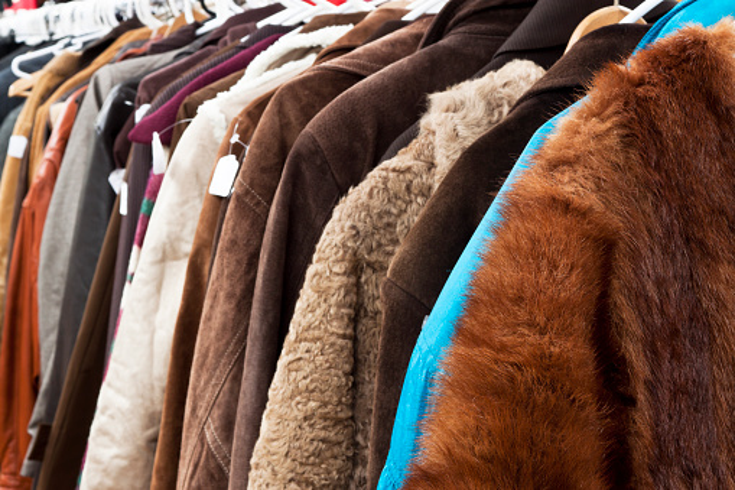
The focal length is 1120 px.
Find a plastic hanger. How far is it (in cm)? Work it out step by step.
Location: (33, 57)
Edge pixels: (10, 70), (68, 39)
Span in pixels = √((68 - 10)² + (70 - 39)²) = 66 px
True span ≈ 20.0 cm
Distance = focal length × true span / span in pixels = 1120 × 20.0 / 66 = 339.4 cm
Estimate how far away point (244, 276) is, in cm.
193.7
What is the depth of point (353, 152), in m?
1.88
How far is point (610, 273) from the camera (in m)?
1.31
